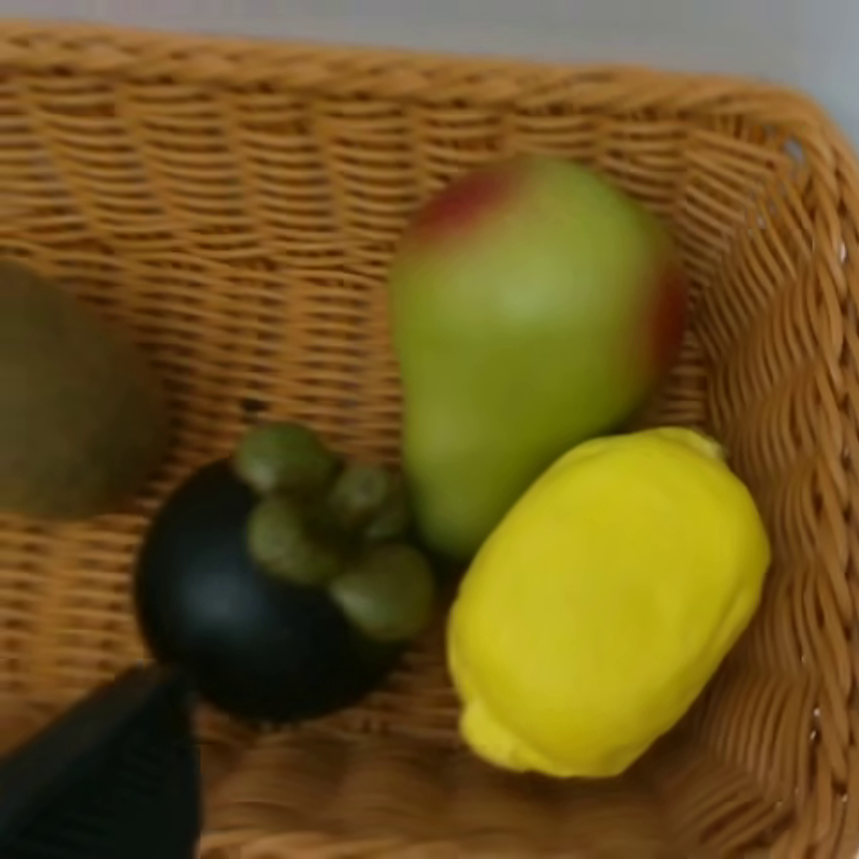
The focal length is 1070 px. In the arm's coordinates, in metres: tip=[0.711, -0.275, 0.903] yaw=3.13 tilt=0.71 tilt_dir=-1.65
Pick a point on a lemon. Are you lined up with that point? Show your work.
Lemon: at (605, 598)
Going straight down, the gripper lands at: (562, 752)
Gap right in the image ~ 0.009 m
Gap up in the image ~ 0.032 m
Image right, in the arm's axes = (cos(yaw), sin(yaw)) = (cos(3.13), sin(3.13)) = (-1.000, 0.012)
Image up, in the arm's axes = (-sin(yaw), cos(yaw)) = (-0.012, -1.000)
Move = gap right * image right + gap up * image up = 0.009 * (-1.000, 0.012) + 0.032 * (-0.012, -1.000) = (-0.009, -0.032) m
New position = tip + move = (0.711, -0.275) + (-0.009, -0.032) = (0.702, -0.307) m
Length of the move = sqrt((-0.009)**2 + (-0.032)**2) = 0.033 m
Lined up (within 0.02 m)? 0.033 >= 0.02, so no
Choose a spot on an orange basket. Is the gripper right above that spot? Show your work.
Orange basket: at (221, 188)
Going straight down, the gripper lands at: (562, 752)
Gap right in the image ~ -0.096 m
Gap up in the image ~ 0.159 m
Image right, in the arm's axes = (cos(yaw), sin(yaw)) = (cos(3.13), sin(3.13)) = (-1.000, 0.012)
Image up, in the arm's axes = (-sin(yaw), cos(yaw)) = (-0.012, -1.000)
Move = gap right * image right + gap up * image up = -0.096 * (-1.000, 0.012) + 0.159 * (-0.012, -1.000) = (0.094, -0.160) m
New position = tip + move = (0.711, -0.275) + (0.094, -0.160) = (0.805, -0.435) m
Length of the move = sqrt(0.094**2 + (-0.160)**2) = 0.186 m
Lined up (within 0.02 m)? 0.186 >= 0.02, so no
